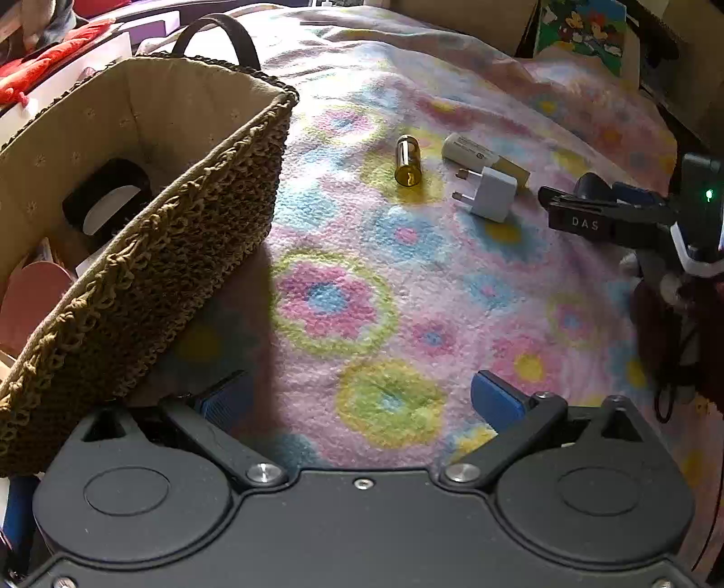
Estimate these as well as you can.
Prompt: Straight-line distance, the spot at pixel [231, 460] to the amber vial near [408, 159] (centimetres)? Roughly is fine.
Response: 24 cm.

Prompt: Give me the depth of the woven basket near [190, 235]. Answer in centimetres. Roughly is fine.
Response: 12 cm.

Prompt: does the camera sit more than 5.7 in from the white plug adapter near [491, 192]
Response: Yep.

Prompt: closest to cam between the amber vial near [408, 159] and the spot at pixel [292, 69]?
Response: The amber vial near [408, 159].

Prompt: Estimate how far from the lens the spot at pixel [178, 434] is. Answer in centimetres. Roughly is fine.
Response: 8 cm.

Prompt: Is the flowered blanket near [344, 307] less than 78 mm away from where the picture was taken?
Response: Nope.

